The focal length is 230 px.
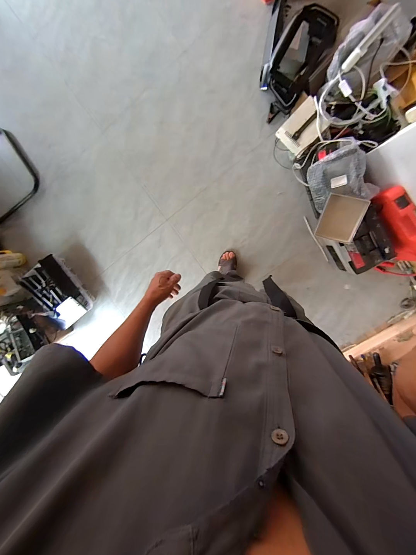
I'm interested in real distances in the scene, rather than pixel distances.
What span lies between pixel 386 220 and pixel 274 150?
2.005 ft

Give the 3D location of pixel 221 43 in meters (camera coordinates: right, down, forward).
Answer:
(0.064, -1.111, 1.112)

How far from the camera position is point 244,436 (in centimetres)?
17.6

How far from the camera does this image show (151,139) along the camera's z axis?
1.250 m

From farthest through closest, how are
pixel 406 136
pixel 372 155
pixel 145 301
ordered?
pixel 372 155, pixel 406 136, pixel 145 301

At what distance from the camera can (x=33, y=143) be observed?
129.4cm

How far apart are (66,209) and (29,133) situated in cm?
43.0

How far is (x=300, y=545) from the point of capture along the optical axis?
5.05 inches

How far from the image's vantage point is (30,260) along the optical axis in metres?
1.449

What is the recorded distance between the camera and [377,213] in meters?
1.009

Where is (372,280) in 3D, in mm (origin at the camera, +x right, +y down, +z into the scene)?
(859, 15, 1223)

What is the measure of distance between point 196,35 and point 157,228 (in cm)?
93.9

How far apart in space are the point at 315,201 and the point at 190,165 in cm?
66.2

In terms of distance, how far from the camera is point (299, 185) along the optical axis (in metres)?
1.187

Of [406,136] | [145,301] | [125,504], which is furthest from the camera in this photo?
[406,136]

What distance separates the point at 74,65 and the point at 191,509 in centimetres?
171.2

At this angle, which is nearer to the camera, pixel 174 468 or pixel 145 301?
pixel 174 468

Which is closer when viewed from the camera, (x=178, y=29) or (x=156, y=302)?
(x=156, y=302)

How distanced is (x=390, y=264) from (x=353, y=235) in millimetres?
367

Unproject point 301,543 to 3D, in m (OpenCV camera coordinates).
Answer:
(0.051, 0.147, 0.129)

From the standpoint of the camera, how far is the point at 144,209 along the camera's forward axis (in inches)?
52.72

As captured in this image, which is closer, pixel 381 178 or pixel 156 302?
pixel 156 302

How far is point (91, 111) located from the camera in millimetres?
1219
